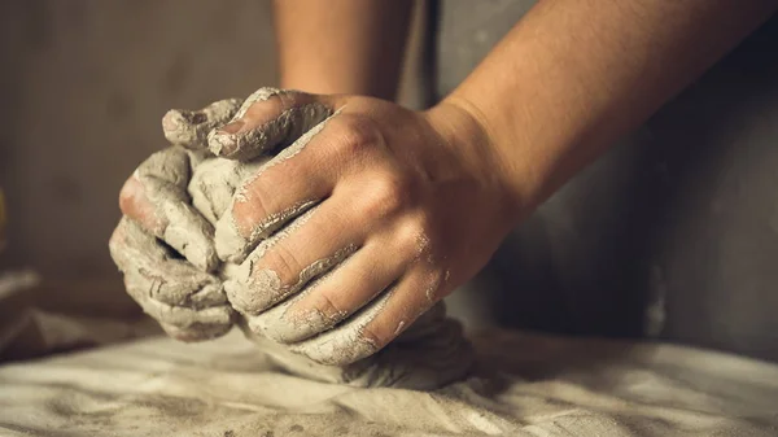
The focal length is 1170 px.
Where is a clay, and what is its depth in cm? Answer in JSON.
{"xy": [265, 288], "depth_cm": 58.3}
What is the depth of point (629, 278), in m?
0.847
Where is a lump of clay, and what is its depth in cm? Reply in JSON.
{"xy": [383, 367], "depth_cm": 66.5}
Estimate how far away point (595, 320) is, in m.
0.875
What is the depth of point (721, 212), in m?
0.807
